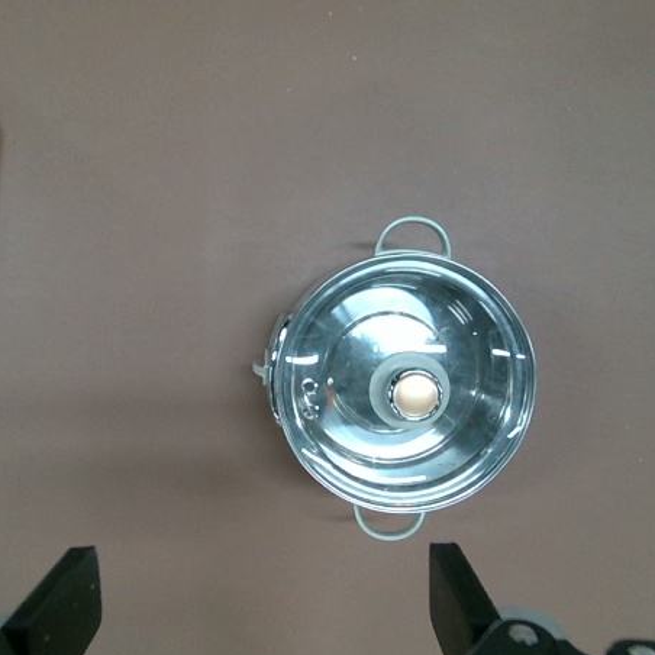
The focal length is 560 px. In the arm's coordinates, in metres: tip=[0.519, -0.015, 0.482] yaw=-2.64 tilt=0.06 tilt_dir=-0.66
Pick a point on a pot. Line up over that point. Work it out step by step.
Pot: at (396, 370)
Going straight down, the gripper lands at: (297, 388)
Gap right in the image ≈ 0.086 m
Gap up in the image ≈ 0.022 m
Image right, in the arm's axes = (cos(yaw), sin(yaw)) = (cos(-2.64), sin(-2.64)) = (-0.877, -0.481)
Image up, in the arm's axes = (-sin(yaw), cos(yaw)) = (0.481, -0.877)
Move = gap right × image right + gap up × image up = 0.086 × (-0.877, -0.481) + 0.022 × (0.481, -0.877) = (-0.065, -0.061) m
Goal = tip + move = (0.519, -0.015) + (-0.065, -0.061) = (0.454, -0.076) m
Length of the move = √((-0.065)² + (-0.061)²) = 0.089 m
Lined up before moving (within 0.02 m)? 0.089 ≥ 0.02, so no
